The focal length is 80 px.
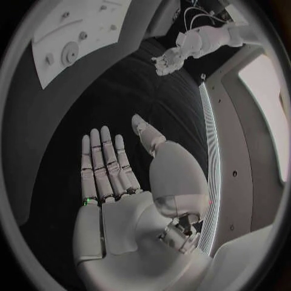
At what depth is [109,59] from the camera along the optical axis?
33.3cm

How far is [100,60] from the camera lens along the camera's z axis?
0.882ft
